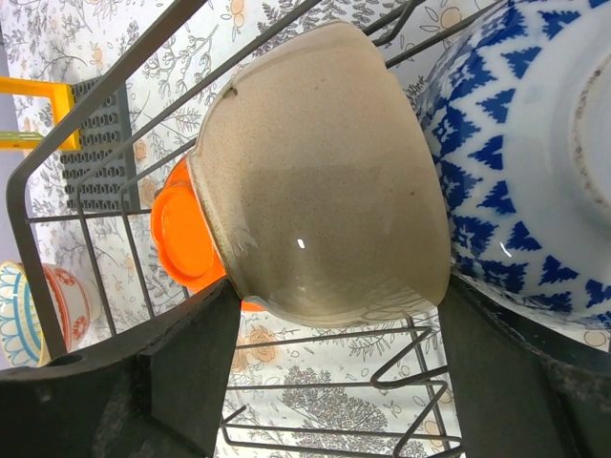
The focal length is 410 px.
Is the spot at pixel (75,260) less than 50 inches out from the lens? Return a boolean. True
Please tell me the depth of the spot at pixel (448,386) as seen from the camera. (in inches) I'd estimate 9.0 inches.
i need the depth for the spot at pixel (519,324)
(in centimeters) Around 9.0 centimeters.
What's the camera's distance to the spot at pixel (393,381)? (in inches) The depth is 9.9 inches.
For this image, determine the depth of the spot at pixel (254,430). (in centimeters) It's about 34.8 centimeters away.
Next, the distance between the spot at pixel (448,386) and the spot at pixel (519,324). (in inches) 6.2 inches or so.
